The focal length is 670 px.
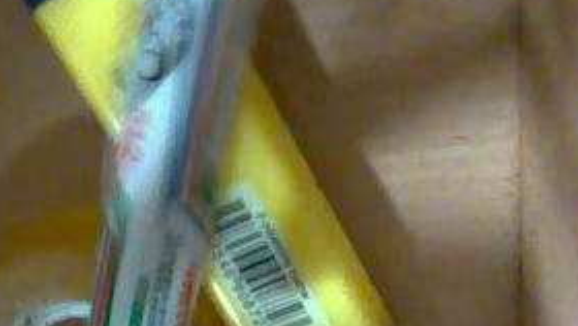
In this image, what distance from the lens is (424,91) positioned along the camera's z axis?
118 millimetres

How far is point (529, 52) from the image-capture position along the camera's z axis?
116mm

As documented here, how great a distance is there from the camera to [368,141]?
121 millimetres

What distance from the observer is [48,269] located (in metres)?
0.12

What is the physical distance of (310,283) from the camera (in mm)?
114

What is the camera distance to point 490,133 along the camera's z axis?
121 millimetres

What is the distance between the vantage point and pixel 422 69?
4.60 inches

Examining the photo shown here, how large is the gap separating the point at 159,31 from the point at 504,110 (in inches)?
2.41

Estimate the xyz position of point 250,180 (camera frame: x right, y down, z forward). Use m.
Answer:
(-0.006, 0.003, 0.107)

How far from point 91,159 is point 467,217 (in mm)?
67

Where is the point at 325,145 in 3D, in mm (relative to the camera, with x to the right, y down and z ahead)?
(6, -3, 120)

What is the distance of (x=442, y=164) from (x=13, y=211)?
0.08 m

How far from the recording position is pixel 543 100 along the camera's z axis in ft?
0.39

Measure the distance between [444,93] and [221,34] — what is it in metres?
0.04

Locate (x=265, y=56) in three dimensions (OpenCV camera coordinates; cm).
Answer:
(-0.4, -1.8, 11.4)

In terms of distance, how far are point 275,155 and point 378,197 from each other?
0.03 m

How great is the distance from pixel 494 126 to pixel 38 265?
8.5cm

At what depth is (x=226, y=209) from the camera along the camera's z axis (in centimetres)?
10.8
